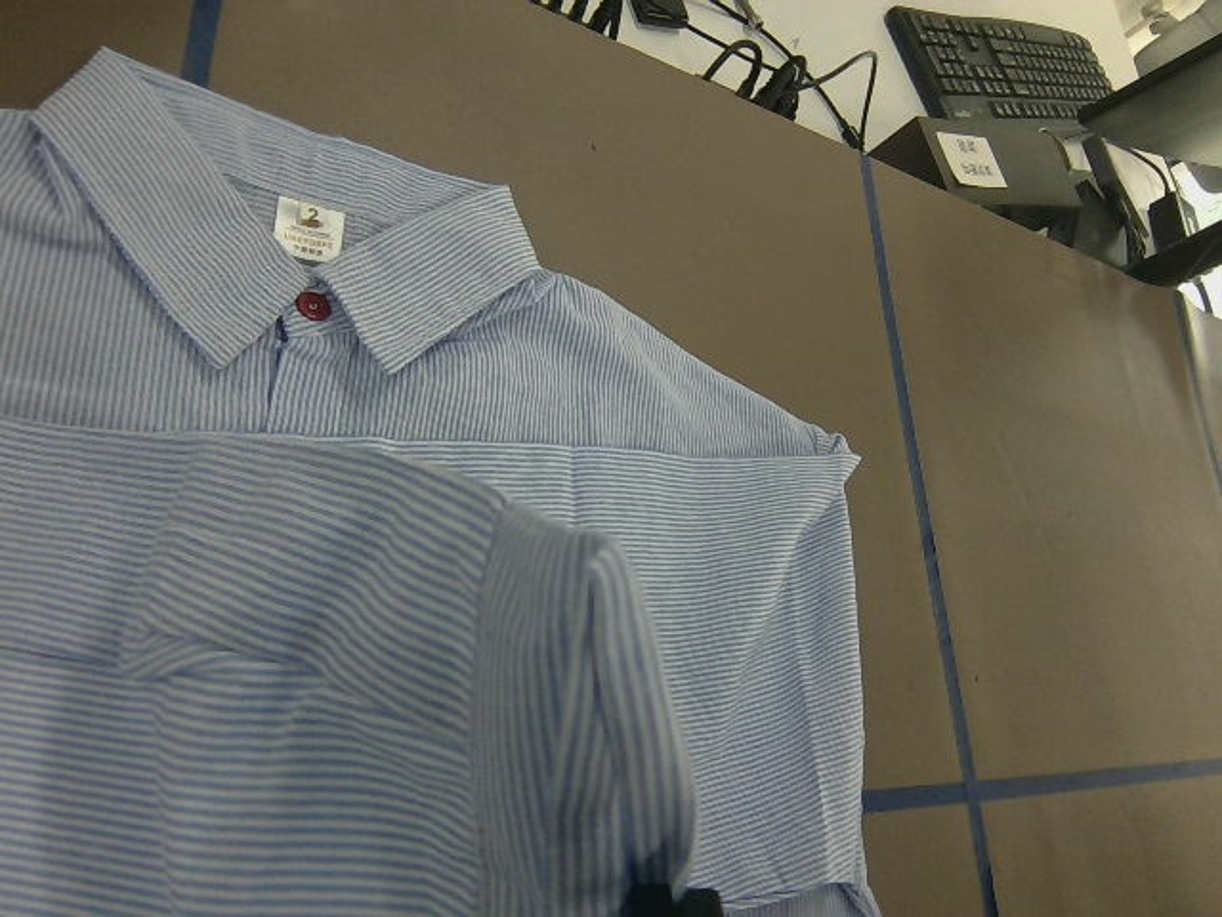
**Question:** If the robot turns its camera a little to the right, does the dark red button at (312, 304) move toward the middle of the view?
A. no
B. yes
**Answer:** A

**Question:** Would tapping the collar from the right move it closer to the middle of the image?
A. no
B. yes
**Answer:** A

